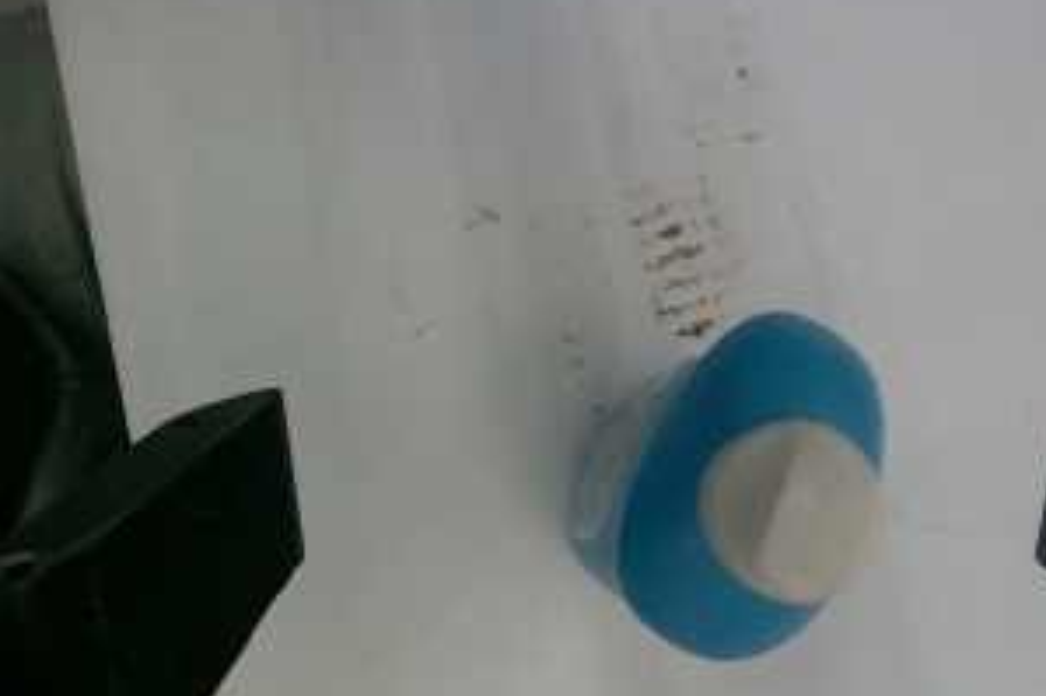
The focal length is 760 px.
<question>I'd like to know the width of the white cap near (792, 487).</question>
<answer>3 cm</answer>
